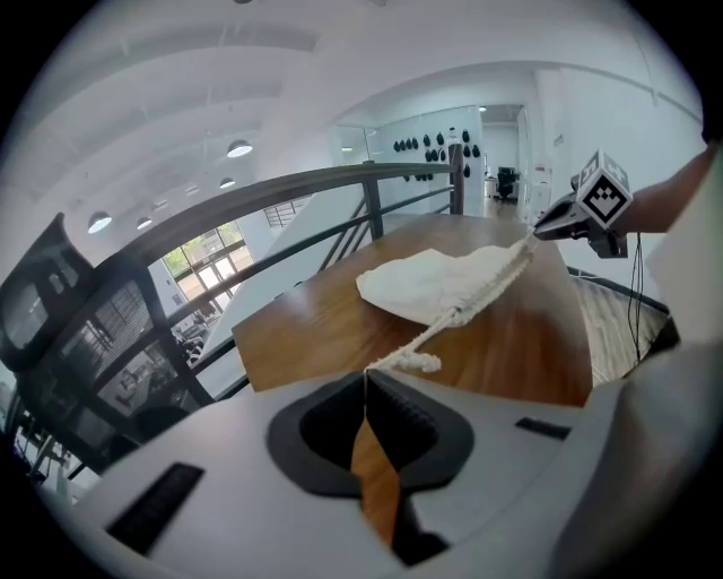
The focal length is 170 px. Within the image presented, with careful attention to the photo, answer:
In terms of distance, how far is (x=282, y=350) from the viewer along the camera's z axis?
0.259 meters

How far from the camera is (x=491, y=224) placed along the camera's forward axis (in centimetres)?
59.6

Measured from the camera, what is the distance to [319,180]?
1.715 feet

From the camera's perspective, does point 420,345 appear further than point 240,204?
No

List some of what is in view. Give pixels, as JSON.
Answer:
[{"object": "bag", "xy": [435, 281]}]

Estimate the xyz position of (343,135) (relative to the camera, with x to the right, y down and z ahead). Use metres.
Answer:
(-0.521, -3.817, 3.423)

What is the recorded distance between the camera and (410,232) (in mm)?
629

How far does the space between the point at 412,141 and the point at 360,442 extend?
5.259 metres

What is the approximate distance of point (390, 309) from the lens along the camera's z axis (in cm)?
28.2

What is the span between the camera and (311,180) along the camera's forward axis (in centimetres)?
50.3

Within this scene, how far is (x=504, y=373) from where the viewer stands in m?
0.160

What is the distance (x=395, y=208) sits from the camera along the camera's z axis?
0.936 meters

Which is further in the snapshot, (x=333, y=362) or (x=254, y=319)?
(x=254, y=319)

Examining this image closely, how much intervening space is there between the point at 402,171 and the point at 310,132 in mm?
3685

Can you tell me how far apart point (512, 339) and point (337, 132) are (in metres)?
4.595

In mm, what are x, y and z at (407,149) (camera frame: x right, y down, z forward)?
(1111, -3608, 3695)

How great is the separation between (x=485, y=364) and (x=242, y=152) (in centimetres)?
472.7

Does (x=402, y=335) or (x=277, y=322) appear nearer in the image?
(x=402, y=335)
